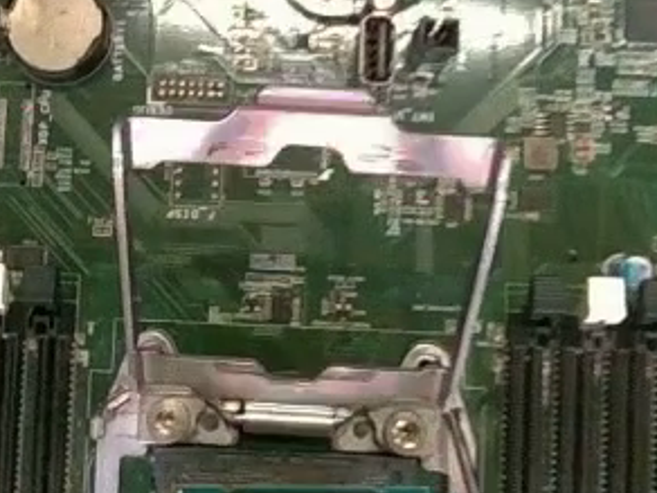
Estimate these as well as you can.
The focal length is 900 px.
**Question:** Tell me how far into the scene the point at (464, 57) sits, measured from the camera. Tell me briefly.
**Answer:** Somewhere near 19 cm.

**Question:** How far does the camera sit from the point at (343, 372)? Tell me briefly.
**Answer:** 18 cm.

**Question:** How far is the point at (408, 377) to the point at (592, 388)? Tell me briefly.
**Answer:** Around 4 cm.

